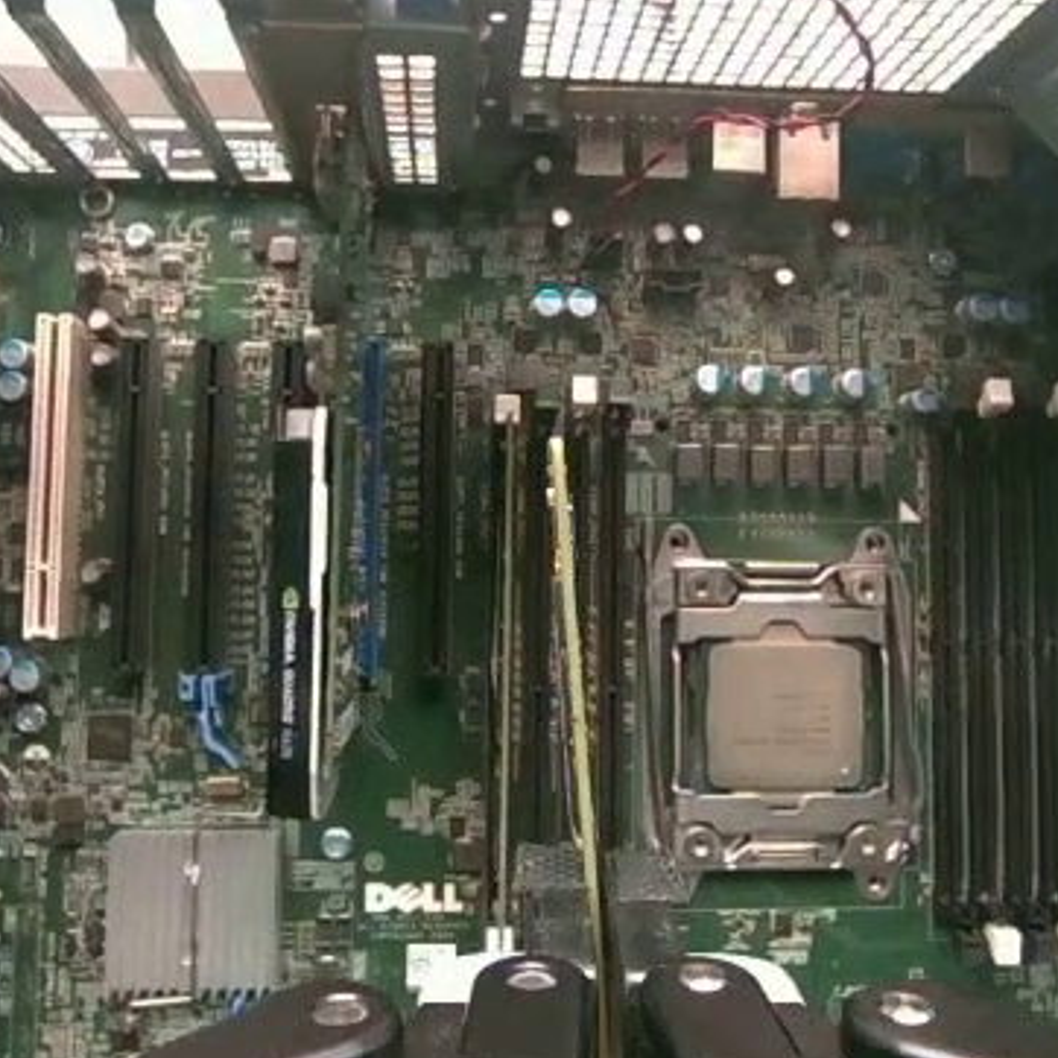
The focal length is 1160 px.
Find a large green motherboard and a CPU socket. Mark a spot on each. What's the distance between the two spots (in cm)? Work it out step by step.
Large green motherboard: at (749, 381), depth ~ 32.2 cm
CPU socket: at (781, 688), depth ~ 31.6 cm
Offset in the image plane ~ 8.5 cm
Depth offset = 32.2 - 31.6 = 0.6 cm
Distance = sqrt(offset in the image plane**2 + depth offset**2) = sqrt(8.5**2 + 0.6**2) = 8.5 cm
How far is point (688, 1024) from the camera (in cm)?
10.4
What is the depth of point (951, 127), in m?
0.32
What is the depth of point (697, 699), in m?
0.32
